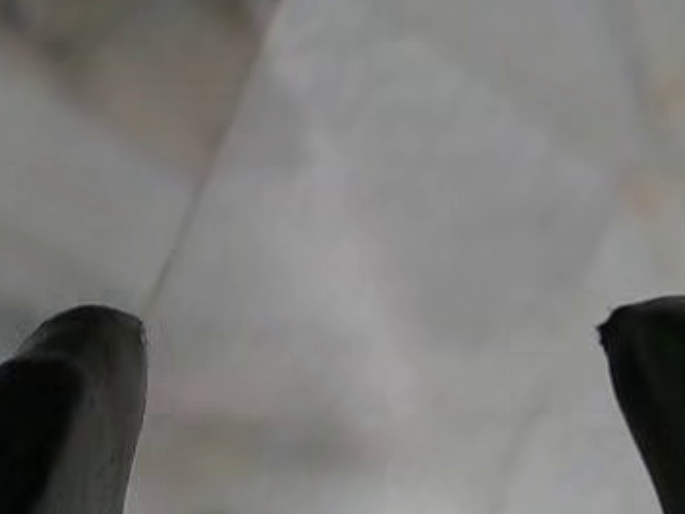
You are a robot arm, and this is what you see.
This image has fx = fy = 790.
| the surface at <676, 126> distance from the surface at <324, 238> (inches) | 12.3 |
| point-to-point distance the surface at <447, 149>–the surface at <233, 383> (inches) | 10.6 |
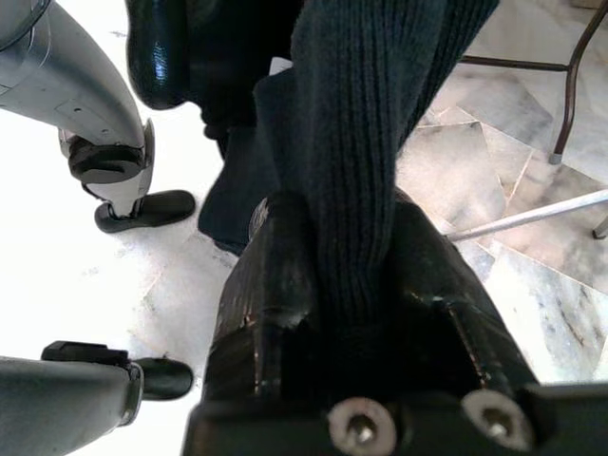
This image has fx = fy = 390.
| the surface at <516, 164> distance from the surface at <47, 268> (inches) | 42.7 |
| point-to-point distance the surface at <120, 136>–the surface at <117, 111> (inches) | 1.5 |
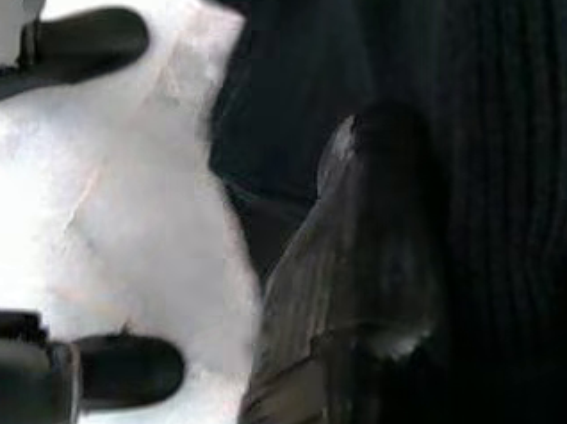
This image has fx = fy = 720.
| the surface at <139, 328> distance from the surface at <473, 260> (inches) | 27.2 |
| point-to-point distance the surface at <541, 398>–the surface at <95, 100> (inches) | 29.0 |
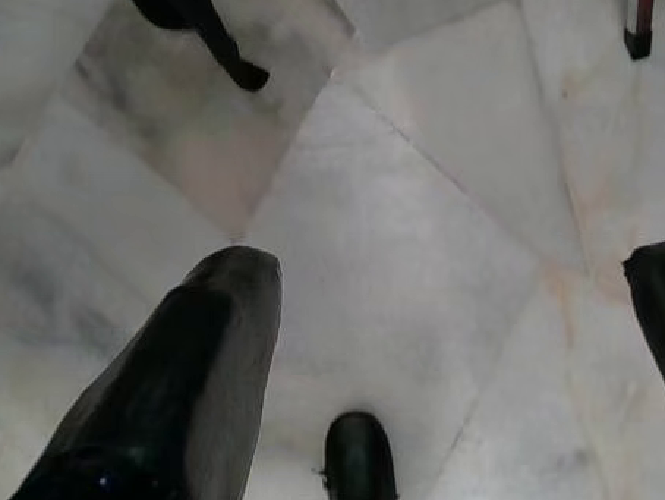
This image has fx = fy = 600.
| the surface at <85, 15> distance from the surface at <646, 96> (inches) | 28.0 |
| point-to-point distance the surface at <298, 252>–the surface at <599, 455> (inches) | 15.5 |
